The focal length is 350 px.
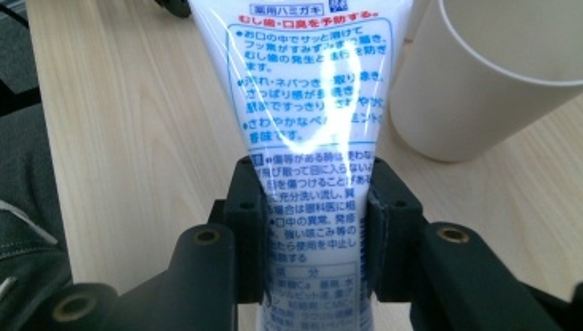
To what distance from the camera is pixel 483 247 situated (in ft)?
0.22

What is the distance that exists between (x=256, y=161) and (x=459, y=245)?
0.155 feet

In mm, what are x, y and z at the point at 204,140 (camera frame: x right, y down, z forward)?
(-59, -16, 229)

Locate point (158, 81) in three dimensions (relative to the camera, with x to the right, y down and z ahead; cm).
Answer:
(-9.7, -6.0, 24.4)

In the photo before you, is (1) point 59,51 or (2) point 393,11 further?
(1) point 59,51

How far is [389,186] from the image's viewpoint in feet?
0.28

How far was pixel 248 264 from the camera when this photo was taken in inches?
3.03

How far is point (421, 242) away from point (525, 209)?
0.18 metres

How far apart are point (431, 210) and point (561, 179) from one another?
8.2cm

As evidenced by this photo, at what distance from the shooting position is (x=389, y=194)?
0.270ft

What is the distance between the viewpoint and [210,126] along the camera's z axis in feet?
0.76

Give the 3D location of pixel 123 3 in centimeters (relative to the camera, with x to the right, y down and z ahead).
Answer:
(-13.6, -13.0, 26.9)

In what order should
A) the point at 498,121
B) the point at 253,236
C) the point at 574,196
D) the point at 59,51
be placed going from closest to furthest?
the point at 253,236, the point at 498,121, the point at 574,196, the point at 59,51

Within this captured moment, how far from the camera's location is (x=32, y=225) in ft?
0.93

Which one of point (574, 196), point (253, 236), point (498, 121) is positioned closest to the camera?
point (253, 236)

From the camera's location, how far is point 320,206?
0.275ft

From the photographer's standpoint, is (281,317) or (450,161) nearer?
(281,317)

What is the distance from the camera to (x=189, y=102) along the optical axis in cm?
23.9

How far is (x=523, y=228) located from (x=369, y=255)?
166 mm

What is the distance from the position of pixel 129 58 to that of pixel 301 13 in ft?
0.71

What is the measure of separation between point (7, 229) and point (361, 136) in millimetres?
320

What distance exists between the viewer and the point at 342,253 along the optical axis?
86mm

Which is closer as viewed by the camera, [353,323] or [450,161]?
[353,323]
